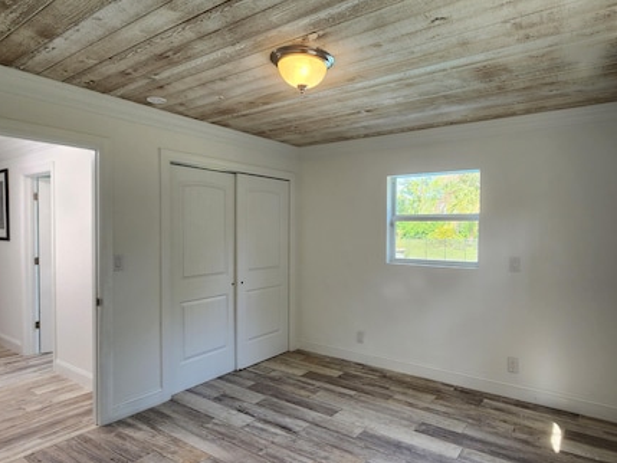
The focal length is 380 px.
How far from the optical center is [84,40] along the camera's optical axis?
2.13 m

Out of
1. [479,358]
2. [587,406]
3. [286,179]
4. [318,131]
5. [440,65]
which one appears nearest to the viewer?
[440,65]

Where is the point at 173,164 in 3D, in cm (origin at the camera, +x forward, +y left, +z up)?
(342, 110, 56)

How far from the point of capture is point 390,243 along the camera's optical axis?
3.75m

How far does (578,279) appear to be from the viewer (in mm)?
2609

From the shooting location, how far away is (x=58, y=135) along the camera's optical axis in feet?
9.11

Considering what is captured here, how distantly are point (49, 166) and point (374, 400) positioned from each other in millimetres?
3835

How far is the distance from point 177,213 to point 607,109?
11.4 feet

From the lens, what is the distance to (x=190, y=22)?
1.86 m

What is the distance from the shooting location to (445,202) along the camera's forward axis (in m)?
3.40

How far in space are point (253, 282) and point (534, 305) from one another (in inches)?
106

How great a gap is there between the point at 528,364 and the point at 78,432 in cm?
340

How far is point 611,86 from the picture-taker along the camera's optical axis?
218cm

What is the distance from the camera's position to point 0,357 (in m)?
4.67

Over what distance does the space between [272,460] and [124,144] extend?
2.47 m

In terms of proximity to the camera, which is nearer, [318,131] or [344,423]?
[344,423]

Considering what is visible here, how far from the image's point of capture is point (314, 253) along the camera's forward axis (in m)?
4.38

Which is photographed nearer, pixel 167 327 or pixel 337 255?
pixel 167 327

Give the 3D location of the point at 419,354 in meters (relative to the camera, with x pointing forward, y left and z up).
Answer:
(3.49, -1.08, -1.19)

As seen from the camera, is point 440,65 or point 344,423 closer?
point 440,65

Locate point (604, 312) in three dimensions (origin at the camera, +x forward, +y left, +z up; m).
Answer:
(2.50, -2.20, -0.60)

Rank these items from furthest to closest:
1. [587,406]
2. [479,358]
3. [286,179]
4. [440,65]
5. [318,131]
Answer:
1. [286,179]
2. [318,131]
3. [479,358]
4. [587,406]
5. [440,65]

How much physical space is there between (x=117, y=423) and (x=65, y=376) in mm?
1406
